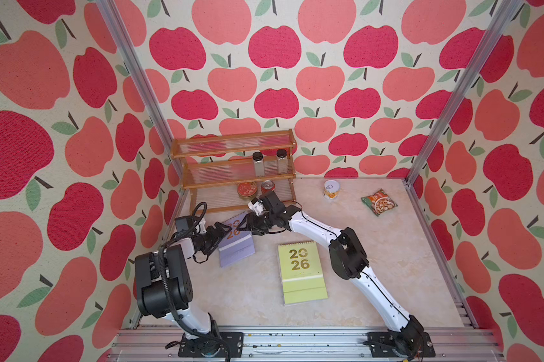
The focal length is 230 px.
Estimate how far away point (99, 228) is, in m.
0.679
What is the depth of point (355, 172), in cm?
124.2
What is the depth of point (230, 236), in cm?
96.3
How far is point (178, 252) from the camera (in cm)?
50.6
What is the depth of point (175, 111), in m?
0.978
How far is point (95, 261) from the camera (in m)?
0.680
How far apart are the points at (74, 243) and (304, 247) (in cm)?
69.1
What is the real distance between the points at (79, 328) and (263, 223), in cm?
59.3
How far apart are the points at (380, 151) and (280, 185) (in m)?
0.517
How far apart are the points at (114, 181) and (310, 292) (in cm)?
74.4
